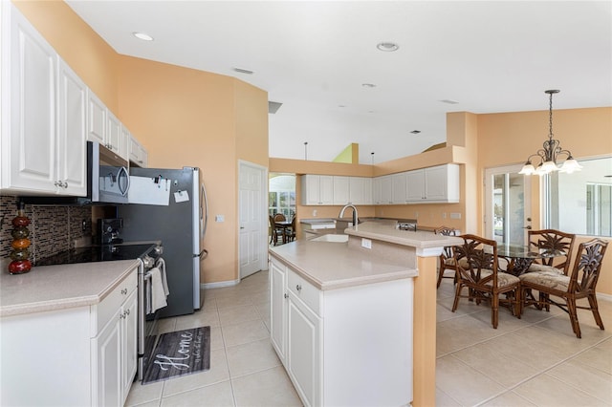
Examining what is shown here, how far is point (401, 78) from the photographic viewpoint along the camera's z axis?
3381mm

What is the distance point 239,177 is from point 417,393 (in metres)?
3.59

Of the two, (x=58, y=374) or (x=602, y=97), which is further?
(x=602, y=97)

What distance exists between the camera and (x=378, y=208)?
23.3 feet

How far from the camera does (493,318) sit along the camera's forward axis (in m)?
2.75

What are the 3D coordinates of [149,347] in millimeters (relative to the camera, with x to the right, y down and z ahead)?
(-1321, 1216, 2240)

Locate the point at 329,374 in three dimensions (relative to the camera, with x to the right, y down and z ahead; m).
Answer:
(0.12, 0.89, 1.38)

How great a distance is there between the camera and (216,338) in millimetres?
2533

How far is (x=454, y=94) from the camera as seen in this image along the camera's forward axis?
12.2ft

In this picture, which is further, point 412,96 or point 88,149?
point 412,96

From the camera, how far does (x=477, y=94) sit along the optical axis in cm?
362

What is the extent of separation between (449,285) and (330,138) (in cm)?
506

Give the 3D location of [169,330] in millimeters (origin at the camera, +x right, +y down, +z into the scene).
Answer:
(-1384, 1287, 2693)

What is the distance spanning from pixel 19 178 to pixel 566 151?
554 cm

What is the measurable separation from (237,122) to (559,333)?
15.4 feet

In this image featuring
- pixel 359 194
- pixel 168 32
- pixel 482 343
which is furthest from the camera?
pixel 359 194

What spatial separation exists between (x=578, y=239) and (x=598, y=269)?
1.56m

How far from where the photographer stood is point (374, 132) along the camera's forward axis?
7055 mm

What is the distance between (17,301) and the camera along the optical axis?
115 centimetres

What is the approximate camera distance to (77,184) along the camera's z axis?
5.54ft

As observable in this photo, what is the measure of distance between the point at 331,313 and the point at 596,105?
468 centimetres

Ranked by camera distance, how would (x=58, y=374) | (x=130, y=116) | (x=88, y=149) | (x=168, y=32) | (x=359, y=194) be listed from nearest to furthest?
(x=58, y=374), (x=88, y=149), (x=168, y=32), (x=130, y=116), (x=359, y=194)

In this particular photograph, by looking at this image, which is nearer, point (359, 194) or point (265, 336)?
point (265, 336)
